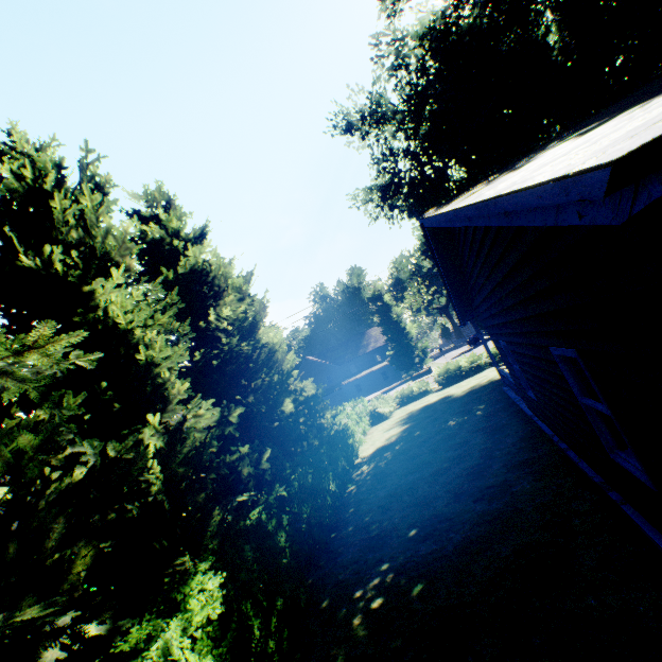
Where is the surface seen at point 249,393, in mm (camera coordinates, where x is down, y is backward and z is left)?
(2351, -12842, 3062)

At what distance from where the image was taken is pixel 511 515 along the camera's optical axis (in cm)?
610

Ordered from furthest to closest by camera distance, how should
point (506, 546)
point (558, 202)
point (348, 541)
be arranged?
point (348, 541) → point (506, 546) → point (558, 202)

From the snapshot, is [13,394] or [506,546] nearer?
[13,394]

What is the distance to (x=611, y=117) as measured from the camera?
8.24ft

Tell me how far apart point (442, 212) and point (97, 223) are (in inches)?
300

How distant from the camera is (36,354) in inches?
143

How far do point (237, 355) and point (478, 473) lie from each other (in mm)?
8178

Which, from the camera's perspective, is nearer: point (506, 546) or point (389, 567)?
point (506, 546)

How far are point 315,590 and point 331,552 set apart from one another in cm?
130

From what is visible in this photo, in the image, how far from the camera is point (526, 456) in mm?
8097

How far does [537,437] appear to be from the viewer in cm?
891

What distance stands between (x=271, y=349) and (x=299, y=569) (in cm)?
1047

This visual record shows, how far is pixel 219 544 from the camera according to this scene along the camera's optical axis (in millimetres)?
5989

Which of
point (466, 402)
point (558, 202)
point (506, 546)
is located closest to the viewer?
point (558, 202)

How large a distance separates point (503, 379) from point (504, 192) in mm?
15591

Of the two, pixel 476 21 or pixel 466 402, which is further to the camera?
pixel 476 21

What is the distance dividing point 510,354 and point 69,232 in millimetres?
11264

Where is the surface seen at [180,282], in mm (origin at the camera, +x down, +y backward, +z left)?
(-1780, -12597, 5542)

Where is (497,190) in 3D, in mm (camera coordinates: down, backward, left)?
(-804, -1941, -951)

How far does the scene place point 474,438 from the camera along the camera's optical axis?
36.4 ft

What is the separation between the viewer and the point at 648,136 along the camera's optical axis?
2.58 ft

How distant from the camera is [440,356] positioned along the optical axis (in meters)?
72.1
